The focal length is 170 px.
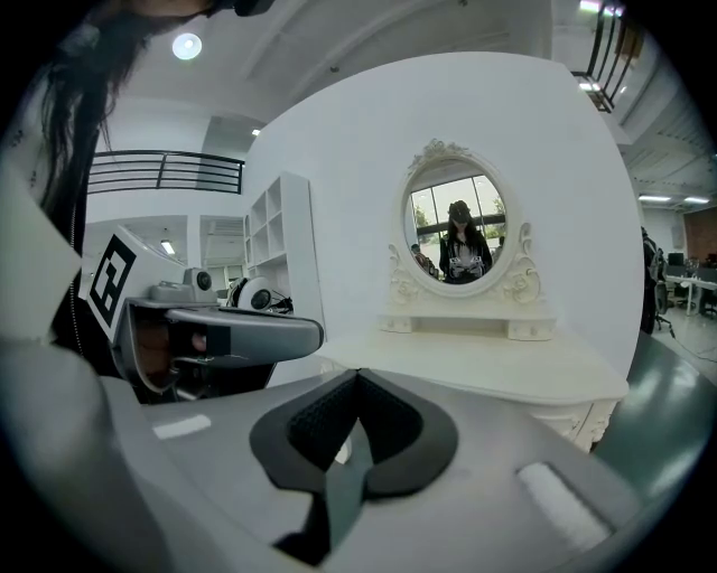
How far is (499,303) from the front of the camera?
21.81 inches

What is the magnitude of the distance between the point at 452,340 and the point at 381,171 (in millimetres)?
886

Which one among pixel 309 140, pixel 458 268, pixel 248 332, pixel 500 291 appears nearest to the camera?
pixel 248 332

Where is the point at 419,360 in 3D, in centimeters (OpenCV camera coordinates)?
(18.8, 23.9, 48.0)

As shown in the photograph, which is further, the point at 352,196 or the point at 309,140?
the point at 309,140

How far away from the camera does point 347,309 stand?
1.118m

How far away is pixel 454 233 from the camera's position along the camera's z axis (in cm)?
66.4

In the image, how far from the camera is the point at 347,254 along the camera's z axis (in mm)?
1064

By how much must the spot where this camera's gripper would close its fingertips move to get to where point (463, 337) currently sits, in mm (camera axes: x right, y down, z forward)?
(404, 152, 462)

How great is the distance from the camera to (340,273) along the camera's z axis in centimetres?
113.5

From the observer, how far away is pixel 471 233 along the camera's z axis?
0.620m

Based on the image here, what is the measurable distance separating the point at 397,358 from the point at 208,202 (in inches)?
145.93

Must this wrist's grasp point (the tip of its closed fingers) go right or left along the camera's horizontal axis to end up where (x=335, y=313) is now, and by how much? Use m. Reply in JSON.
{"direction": "left", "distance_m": 0.162}

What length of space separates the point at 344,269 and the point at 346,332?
0.441 m

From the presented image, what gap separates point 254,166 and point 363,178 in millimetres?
2516

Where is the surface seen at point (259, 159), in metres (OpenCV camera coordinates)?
(-1.538, -1.930, 2.048)

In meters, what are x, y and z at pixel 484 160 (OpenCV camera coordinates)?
(0.501, -0.491, 0.491)

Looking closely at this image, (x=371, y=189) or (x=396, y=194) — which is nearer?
(x=396, y=194)

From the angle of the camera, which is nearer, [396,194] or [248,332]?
[248,332]

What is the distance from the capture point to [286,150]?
1483 millimetres

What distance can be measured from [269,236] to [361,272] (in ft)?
2.814

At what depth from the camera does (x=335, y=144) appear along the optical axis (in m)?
1.011

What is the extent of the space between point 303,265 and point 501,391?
1242 mm

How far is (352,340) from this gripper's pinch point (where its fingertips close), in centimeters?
66.7

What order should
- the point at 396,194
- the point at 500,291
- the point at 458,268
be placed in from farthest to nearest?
the point at 396,194 → the point at 458,268 → the point at 500,291

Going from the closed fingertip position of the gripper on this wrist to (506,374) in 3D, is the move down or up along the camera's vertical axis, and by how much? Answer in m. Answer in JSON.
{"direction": "down", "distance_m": 0.169}

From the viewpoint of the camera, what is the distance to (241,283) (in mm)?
1238
